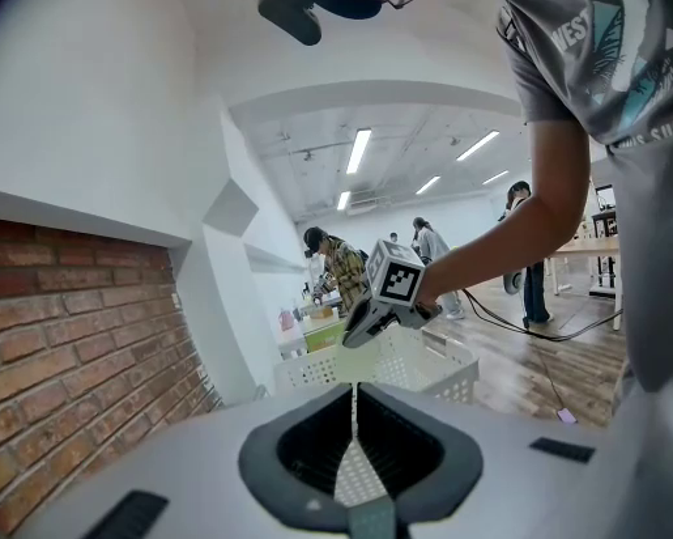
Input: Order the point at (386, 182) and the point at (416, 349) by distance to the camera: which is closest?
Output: point at (416, 349)
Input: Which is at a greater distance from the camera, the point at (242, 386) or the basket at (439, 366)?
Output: point at (242, 386)
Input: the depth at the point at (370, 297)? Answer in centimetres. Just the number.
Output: 34.6
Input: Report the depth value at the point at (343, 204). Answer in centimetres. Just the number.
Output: 470.7
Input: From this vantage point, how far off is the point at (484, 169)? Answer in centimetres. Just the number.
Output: 412.4
